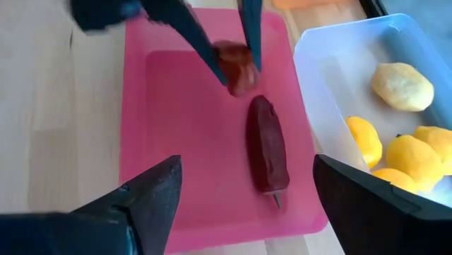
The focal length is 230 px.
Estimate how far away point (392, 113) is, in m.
0.335
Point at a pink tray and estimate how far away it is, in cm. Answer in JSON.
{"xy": [184, 117], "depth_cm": 28.8}
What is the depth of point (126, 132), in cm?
21.5
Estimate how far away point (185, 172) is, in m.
0.266
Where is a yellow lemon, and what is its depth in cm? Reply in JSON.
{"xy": [363, 131], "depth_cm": 27.2}
